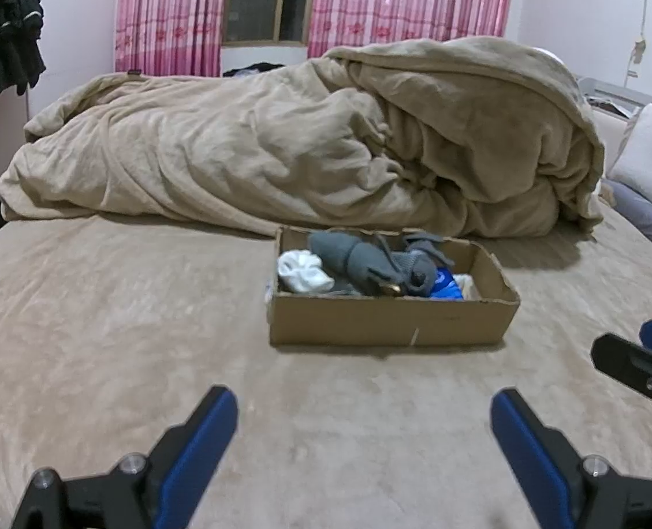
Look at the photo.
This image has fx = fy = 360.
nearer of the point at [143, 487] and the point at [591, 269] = The point at [143, 487].
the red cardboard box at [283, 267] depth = Not visible.
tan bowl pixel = Not in frame.
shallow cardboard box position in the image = [390, 321]
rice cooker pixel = Rice cooker not found.
